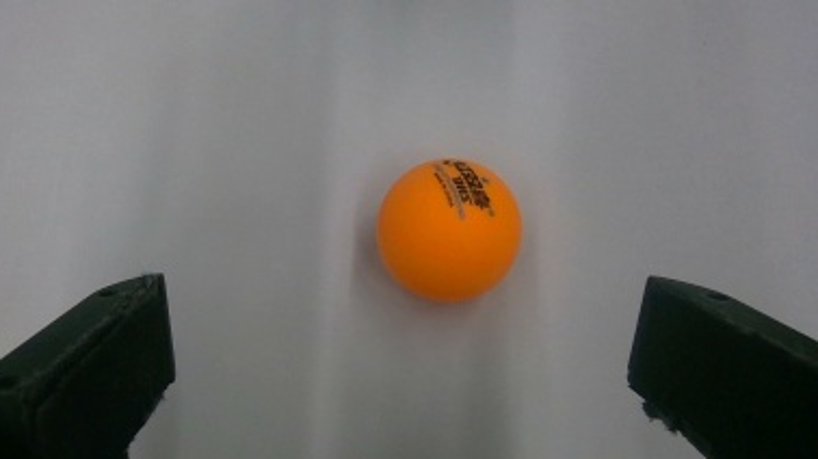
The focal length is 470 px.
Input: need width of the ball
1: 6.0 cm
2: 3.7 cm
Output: 2
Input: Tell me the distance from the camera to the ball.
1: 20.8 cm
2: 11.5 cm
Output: 2
